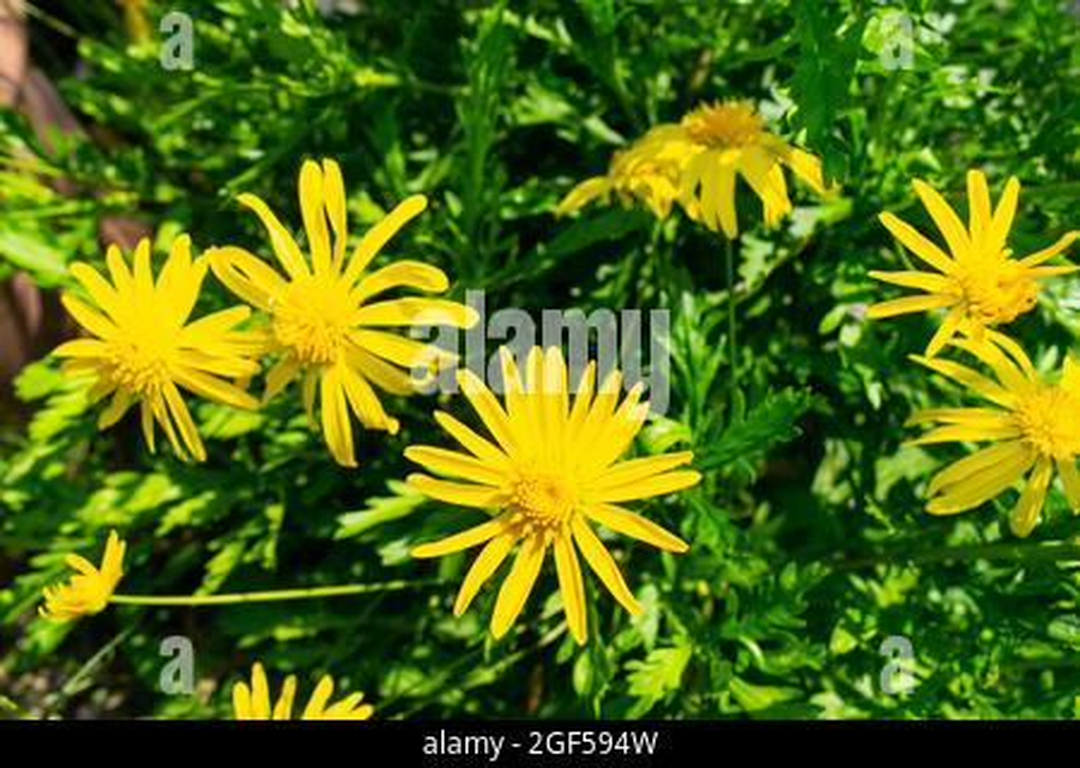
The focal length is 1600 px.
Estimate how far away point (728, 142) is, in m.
0.32
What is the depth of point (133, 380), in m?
0.29
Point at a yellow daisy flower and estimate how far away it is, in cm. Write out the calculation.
Position in the image: (339, 308)
Opposite edges: (301, 169), (387, 430)
Span in pixels = √((387 - 301)² + (430 - 169)²) = 275 px
Real span ≈ 5.0 cm
Depth = focal length × real span / span in pixels = 1600 × 5.0 / 275 = 29.1 cm
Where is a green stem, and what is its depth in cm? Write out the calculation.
Position in the image: (267, 594)
Opposite edges: (109, 601), (423, 584)
Span in pixels = √((423 - 109)² + (601 - 584)²) = 314 px
Real span ≈ 6.1 cm
Depth = focal length × real span / span in pixels = 1600 × 6.1 / 314 = 31.1 cm
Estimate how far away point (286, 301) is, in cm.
28.9
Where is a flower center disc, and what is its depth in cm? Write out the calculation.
Position in the image: (313, 322)
Opposite edges: (310, 282), (315, 363)
Span in pixels = √((315 - 310)² + (363 - 282)²) = 81 px
Real span ≈ 1.5 cm
Depth = focal length × real span / span in pixels = 1600 × 1.5 / 81 = 29.6 cm
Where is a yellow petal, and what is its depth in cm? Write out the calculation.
Position in the image: (416, 313)
Opposite edges: (354, 313), (478, 315)
Span in pixels = √((478 - 354)² + (315 - 313)²) = 124 px
Real span ≈ 2.2 cm
Depth = focal length × real span / span in pixels = 1600 × 2.2 / 124 = 28.4 cm
